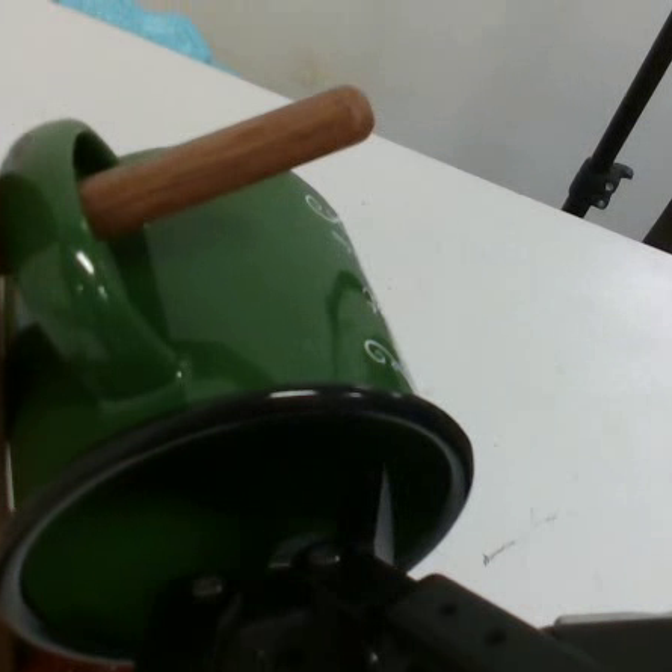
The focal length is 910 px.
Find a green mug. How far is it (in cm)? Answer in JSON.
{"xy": [210, 399], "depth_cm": 13.7}
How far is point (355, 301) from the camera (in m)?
0.172
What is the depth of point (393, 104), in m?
1.047
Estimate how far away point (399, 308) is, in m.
0.520
